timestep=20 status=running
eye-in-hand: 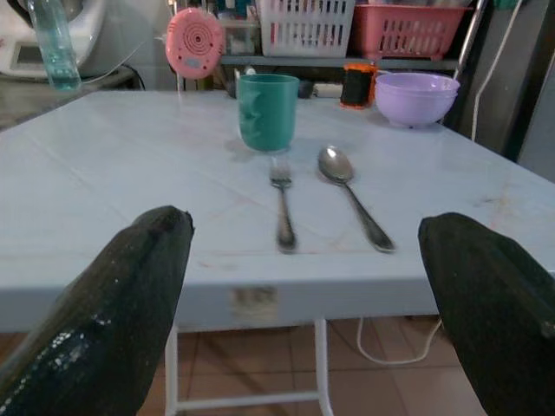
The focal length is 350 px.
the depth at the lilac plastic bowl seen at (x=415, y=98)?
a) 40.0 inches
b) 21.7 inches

b

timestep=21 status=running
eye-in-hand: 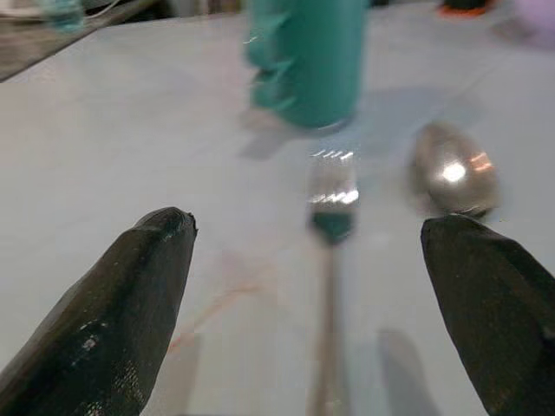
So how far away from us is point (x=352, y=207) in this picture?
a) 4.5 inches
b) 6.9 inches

b

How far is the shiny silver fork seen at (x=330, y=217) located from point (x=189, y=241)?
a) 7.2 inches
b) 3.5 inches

b

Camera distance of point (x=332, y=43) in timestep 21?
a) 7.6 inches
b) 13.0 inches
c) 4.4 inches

a

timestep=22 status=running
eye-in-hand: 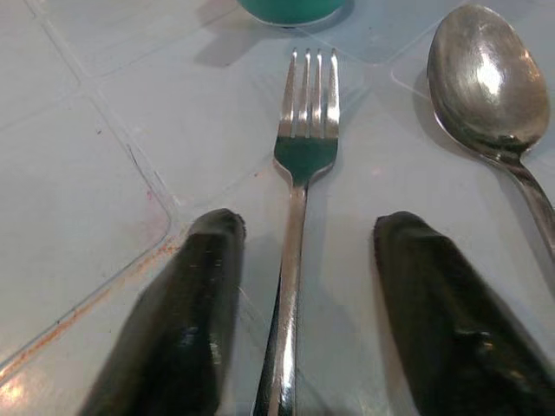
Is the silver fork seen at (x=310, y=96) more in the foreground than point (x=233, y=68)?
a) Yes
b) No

a

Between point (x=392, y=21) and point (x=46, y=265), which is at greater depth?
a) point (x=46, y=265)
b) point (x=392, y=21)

b

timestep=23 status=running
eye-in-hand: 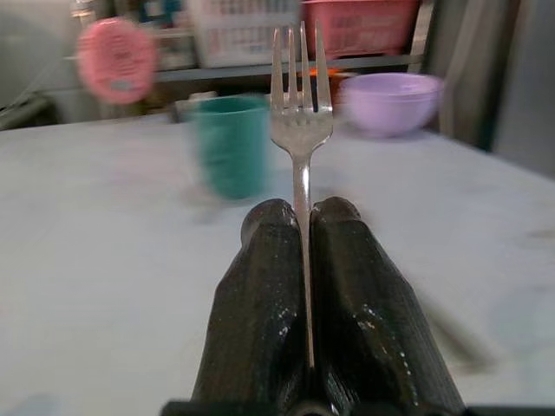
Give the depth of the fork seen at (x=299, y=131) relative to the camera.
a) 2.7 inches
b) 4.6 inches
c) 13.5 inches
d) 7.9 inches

b

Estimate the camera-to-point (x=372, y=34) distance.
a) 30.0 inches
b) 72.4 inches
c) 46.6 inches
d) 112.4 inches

a

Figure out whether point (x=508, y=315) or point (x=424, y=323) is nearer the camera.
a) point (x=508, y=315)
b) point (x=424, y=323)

b

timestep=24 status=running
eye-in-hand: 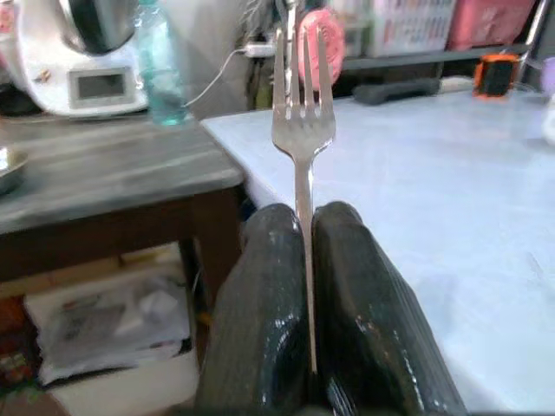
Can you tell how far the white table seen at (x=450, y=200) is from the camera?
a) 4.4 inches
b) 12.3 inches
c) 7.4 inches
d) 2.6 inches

b

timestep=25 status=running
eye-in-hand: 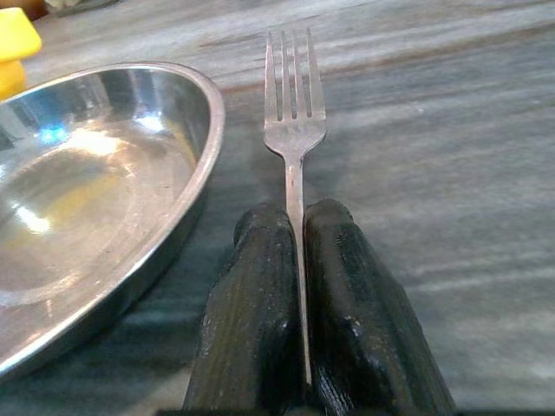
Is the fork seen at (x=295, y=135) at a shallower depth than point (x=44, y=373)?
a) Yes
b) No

b

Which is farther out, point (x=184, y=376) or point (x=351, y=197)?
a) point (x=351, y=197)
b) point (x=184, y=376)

a

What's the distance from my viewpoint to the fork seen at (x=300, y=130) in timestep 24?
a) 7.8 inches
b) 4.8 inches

b

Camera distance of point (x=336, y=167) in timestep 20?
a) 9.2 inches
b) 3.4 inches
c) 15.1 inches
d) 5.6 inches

c

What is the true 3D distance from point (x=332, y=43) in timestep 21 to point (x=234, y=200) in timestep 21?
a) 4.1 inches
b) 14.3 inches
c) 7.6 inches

a

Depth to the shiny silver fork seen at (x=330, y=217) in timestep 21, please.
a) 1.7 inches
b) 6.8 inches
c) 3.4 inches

b

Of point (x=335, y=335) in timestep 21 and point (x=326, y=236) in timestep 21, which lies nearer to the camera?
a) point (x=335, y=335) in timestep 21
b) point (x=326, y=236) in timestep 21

a

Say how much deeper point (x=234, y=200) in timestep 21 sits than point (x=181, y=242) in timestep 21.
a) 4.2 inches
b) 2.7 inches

a

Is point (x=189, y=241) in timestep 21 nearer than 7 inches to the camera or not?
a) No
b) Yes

b

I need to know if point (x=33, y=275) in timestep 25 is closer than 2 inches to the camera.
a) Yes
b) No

b

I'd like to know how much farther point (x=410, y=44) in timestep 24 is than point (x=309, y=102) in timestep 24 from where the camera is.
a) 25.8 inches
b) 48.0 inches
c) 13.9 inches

a

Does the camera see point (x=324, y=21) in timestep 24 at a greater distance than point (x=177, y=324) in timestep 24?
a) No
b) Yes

a

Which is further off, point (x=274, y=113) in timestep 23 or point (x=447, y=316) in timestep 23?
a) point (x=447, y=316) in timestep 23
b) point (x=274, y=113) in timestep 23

a

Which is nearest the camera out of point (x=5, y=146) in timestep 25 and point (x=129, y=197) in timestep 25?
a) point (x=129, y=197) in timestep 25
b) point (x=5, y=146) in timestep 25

a

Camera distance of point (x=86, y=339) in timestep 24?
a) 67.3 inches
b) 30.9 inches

b

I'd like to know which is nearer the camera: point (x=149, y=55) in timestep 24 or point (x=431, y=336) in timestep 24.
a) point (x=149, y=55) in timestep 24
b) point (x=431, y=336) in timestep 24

b

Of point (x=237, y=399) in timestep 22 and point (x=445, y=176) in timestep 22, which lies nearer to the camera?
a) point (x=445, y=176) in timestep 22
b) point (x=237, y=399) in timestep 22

b

